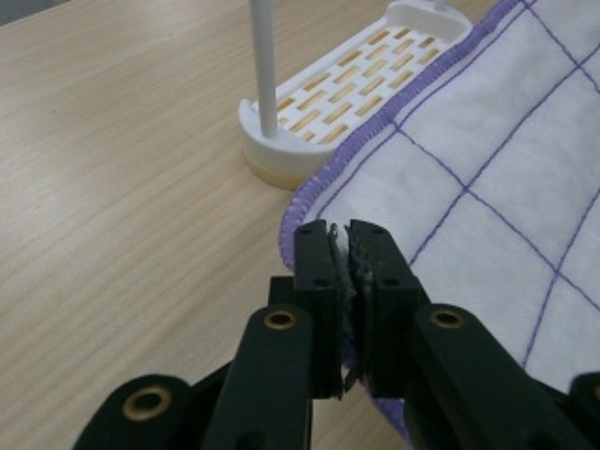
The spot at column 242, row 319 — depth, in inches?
It's 6.1 inches away.
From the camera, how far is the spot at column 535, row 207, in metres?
About 0.136 metres from the camera.
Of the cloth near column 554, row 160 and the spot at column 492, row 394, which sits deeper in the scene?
The cloth near column 554, row 160 is the farther one.
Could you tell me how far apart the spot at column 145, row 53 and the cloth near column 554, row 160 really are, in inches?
roughly 10.0 inches
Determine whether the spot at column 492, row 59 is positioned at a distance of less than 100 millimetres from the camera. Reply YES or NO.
NO
